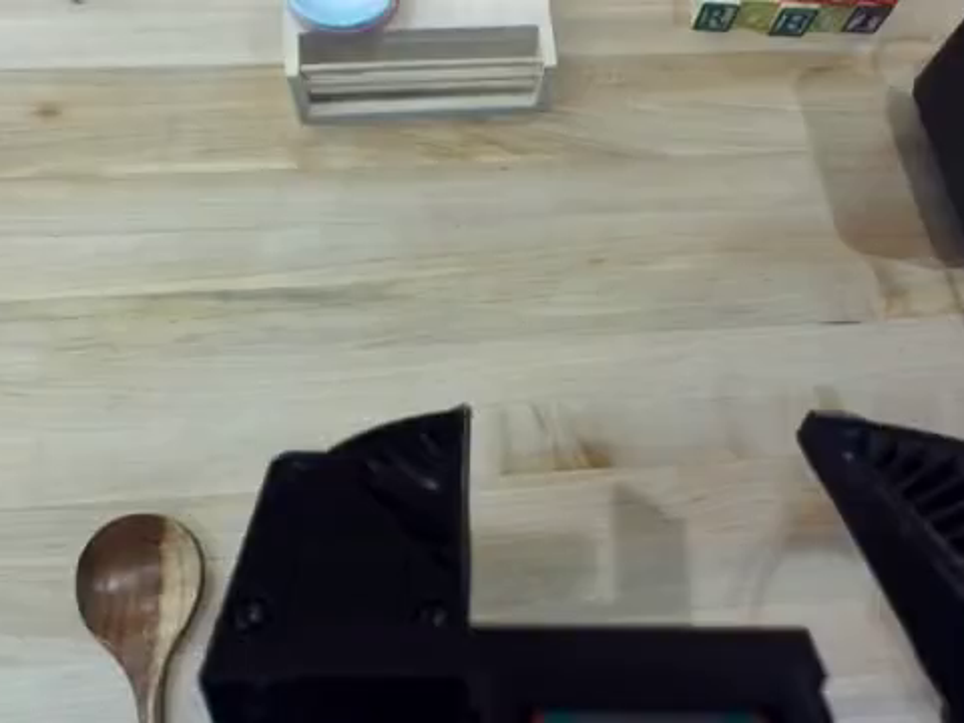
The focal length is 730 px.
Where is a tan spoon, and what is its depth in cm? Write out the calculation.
Location: (143, 559)
Endpoints: (76, 596), (184, 629)
Apparent size = sqrt((184 - 76)**2 + (629 - 596)**2) = 113 px
Physical size ~ 6.5 cm
Distance from the camera = focal length * physical size / apparent size = 730 * 6.5 / 113 = 42.0 cm
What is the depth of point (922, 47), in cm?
58.8
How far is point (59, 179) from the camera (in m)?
0.514
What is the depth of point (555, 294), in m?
0.509
